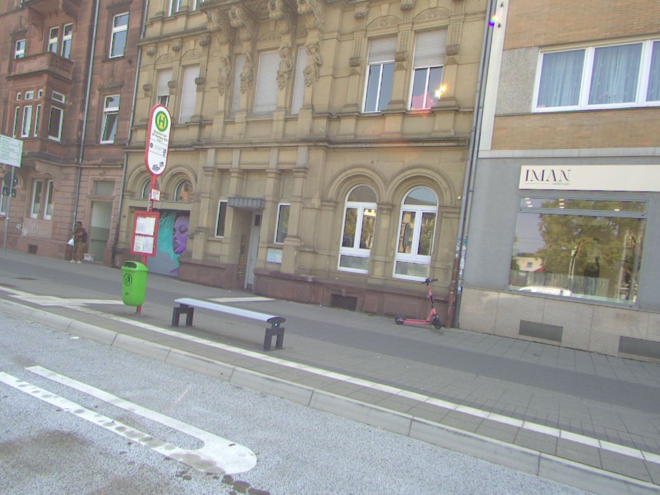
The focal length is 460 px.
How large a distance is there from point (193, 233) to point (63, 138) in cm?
913

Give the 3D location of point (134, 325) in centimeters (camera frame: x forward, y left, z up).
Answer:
(676, 298, -114)

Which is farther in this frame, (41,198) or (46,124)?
(41,198)

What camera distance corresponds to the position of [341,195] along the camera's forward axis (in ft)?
47.4

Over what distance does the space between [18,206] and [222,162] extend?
12.9m

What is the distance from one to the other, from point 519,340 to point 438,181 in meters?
4.44

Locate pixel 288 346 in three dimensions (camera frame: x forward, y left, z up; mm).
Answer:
(6967, 631, -1447)

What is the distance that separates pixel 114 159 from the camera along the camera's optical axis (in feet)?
62.0

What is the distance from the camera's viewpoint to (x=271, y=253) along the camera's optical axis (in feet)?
48.6

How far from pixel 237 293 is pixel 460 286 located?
6.69m

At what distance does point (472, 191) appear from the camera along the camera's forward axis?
12.5 metres

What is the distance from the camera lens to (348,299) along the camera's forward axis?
1417 cm

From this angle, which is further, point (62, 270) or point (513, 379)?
point (62, 270)

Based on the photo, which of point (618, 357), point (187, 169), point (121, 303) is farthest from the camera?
point (187, 169)

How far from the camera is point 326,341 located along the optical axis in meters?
8.26

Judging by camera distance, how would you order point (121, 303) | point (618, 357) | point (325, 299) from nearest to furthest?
point (121, 303) < point (618, 357) < point (325, 299)

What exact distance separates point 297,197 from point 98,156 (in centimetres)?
1064

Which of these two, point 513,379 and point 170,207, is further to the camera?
point 170,207

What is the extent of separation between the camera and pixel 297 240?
14202 mm

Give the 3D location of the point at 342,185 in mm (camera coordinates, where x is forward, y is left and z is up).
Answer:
(14421, -346, 1825)

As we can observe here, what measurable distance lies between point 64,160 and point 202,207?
8811mm

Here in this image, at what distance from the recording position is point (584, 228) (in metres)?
16.5

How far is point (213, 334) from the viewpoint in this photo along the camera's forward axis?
6.98 metres
